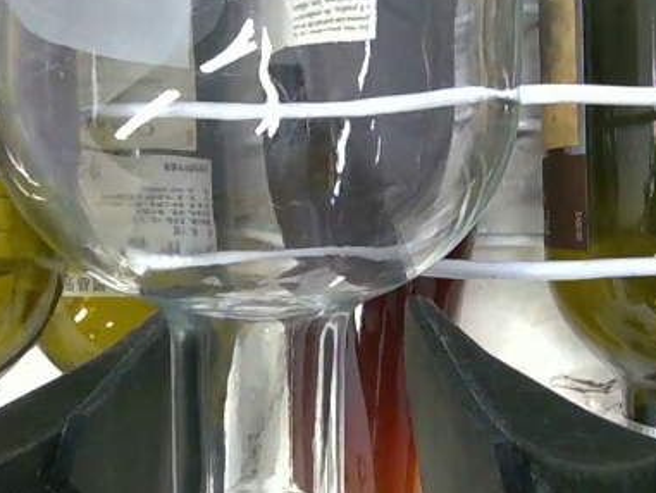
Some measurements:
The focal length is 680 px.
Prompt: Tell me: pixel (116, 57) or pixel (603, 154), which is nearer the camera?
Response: pixel (116, 57)

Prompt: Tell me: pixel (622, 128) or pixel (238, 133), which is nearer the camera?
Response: pixel (238, 133)

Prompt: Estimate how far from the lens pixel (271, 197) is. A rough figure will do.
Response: 104 mm

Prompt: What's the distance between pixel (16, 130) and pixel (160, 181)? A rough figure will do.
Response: 25 mm

